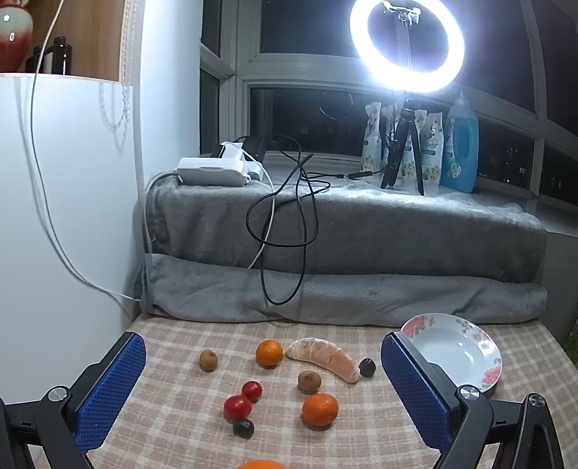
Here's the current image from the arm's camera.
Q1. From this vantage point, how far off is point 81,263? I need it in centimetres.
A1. Approximately 30 cm

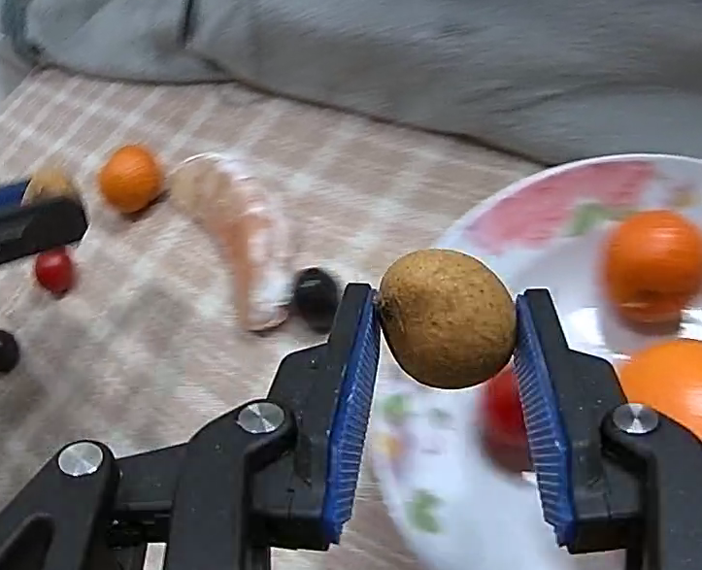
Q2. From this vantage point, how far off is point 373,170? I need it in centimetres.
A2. Approximately 29 cm

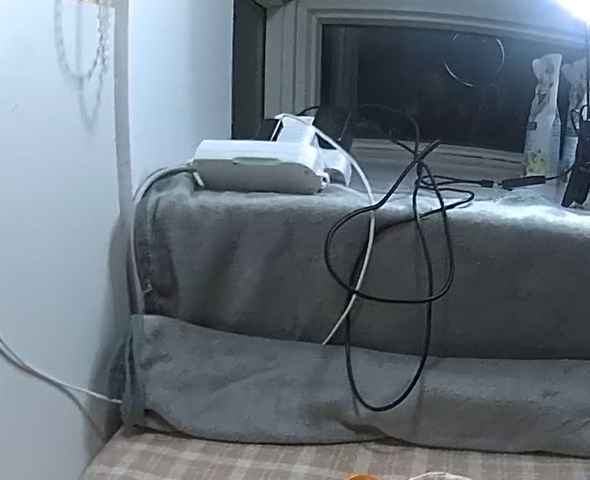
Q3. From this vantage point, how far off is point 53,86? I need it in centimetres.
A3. Approximately 36 cm

